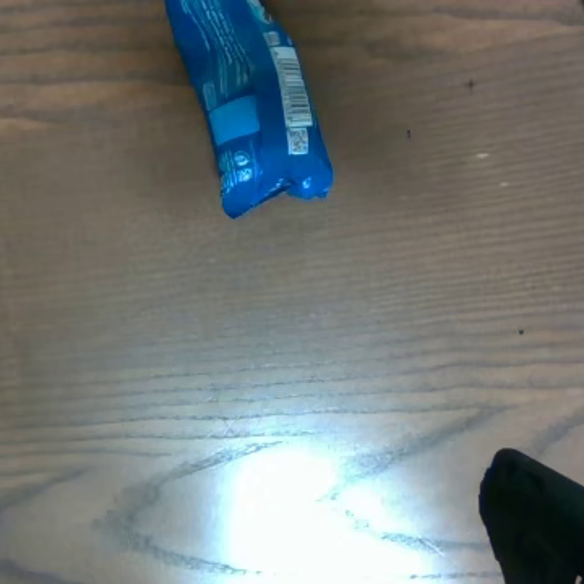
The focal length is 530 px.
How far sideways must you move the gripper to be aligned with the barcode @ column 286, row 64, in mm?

Right 26 mm.

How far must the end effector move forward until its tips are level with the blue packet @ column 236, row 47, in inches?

7.3 in.

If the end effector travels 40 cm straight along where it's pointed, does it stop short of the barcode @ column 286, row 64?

No.

